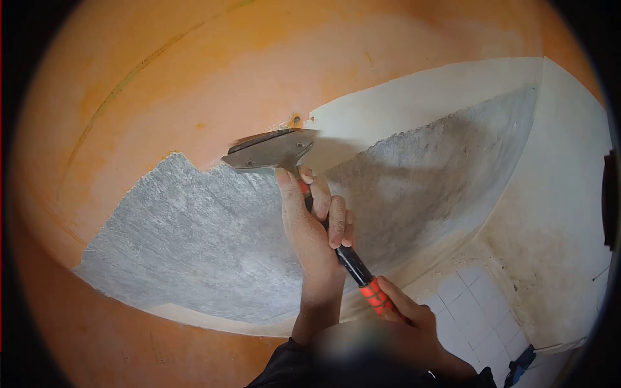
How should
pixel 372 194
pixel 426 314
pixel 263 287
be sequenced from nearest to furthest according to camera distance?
pixel 426 314
pixel 372 194
pixel 263 287

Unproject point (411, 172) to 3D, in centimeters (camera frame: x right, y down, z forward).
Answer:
(20.6, -5.9, 38.4)

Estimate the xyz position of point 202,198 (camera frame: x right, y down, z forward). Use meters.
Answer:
(-0.159, -0.003, 0.252)

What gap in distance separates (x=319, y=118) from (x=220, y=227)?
230 millimetres

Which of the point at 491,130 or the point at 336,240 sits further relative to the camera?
the point at 491,130

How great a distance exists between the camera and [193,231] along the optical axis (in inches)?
11.33

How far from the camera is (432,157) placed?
377 millimetres

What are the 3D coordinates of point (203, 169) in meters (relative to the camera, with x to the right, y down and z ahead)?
(-0.140, -0.039, 0.223)

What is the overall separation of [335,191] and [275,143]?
152mm

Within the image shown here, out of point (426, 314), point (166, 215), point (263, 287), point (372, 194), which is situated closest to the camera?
point (426, 314)

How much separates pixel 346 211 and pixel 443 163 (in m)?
0.359

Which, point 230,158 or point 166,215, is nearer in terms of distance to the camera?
point 230,158

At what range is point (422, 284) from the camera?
169.4 cm

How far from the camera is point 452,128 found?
33.0 cm

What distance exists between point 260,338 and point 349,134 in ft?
4.094

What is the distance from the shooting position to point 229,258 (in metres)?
0.371

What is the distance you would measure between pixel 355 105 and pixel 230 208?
23.3cm

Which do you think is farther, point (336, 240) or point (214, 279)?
point (214, 279)

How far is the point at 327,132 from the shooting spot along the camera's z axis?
0.831 feet

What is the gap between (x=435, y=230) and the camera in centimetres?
72.6

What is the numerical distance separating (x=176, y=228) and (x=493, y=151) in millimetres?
948

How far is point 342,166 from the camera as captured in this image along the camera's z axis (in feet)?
1.009

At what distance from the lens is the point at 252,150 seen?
0.686 ft
